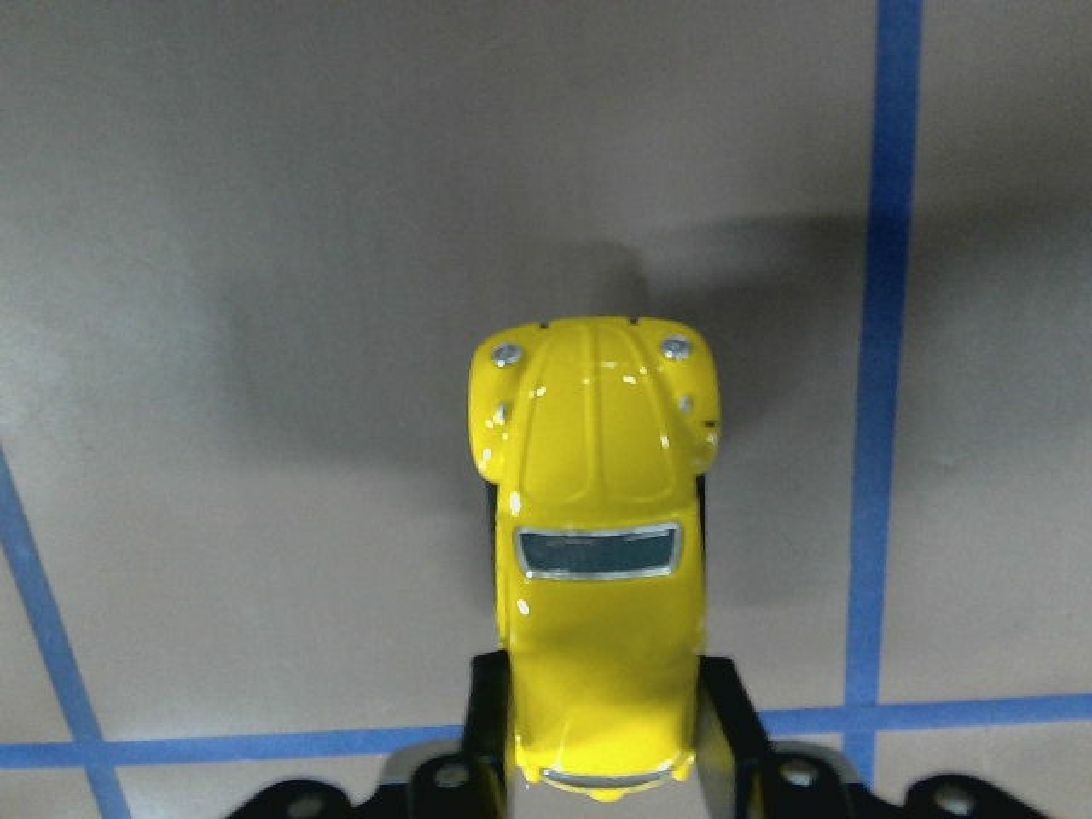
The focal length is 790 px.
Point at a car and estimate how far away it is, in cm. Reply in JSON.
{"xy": [592, 410], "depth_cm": 13.9}
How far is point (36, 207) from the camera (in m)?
0.194
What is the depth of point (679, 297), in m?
0.198
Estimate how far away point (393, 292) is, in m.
0.199
